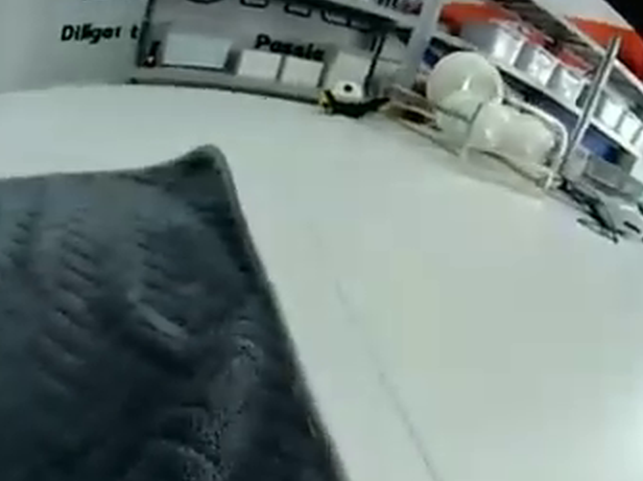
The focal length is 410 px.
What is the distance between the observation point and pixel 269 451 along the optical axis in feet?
0.428

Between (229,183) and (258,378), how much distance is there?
0.193m

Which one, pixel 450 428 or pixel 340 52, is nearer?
pixel 450 428

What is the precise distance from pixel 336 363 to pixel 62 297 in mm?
141

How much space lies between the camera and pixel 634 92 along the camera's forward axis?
115.32 inches

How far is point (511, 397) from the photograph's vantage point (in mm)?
188

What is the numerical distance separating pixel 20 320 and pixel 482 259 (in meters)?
0.355

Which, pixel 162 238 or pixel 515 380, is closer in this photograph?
pixel 515 380

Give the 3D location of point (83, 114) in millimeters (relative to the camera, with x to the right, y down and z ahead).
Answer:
(-376, -222, 549)

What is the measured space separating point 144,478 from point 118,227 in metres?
0.173

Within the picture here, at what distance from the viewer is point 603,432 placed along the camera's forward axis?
0.578 ft

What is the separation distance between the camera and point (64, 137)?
421 mm

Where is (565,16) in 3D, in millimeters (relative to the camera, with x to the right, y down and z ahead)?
(2122, -2246, 2853)

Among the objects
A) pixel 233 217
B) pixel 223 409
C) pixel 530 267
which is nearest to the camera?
pixel 223 409

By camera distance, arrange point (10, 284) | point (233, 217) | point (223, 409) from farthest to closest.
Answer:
point (233, 217) → point (10, 284) → point (223, 409)

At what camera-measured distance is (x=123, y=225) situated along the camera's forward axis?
242 millimetres

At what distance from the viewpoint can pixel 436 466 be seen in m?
0.139

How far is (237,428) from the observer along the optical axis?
137 millimetres

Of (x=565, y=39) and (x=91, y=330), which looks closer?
(x=91, y=330)

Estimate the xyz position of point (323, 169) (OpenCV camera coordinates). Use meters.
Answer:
(0.002, -0.084, 0.475)

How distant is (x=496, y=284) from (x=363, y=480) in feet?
0.762

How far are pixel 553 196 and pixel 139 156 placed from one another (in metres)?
0.949

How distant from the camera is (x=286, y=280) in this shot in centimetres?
23.8
